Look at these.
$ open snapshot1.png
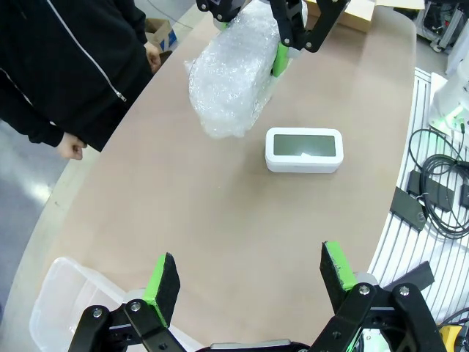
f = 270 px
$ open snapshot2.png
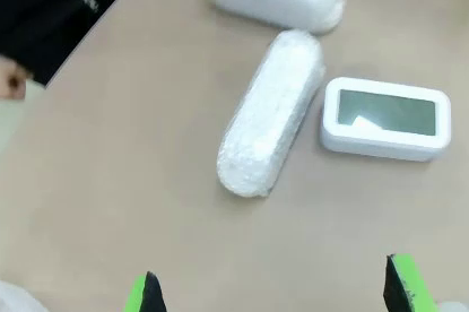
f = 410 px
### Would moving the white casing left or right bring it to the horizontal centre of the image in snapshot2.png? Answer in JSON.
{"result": "left"}

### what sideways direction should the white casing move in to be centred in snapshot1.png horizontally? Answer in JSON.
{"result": "left"}

